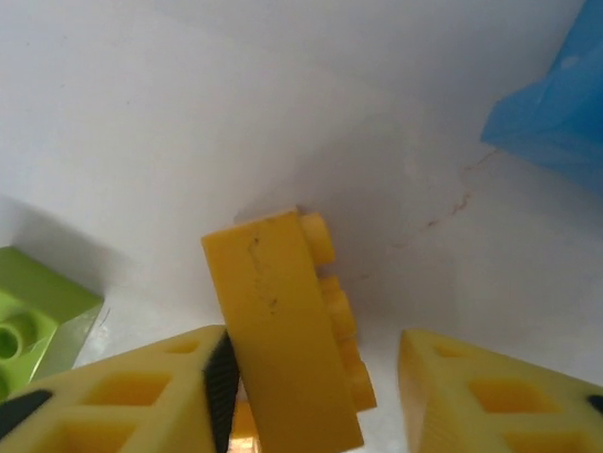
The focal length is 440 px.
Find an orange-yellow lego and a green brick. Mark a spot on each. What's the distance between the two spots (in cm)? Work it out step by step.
Orange-yellow lego: pixel (289, 322), depth ≈ 8.3 cm
Green brick: pixel (27, 319), depth ≈ 10.1 cm
Gap in the image plane ≈ 6.3 cm
Depth gap = 10.1 - 8.3 = 1.8 cm
Straight-line distance = √(gap in the image plane² + depth gap²) = √(6.3² + 1.8²) = 6.6 cm
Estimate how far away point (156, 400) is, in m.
0.069
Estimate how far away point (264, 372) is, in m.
0.084
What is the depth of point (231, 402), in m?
0.089
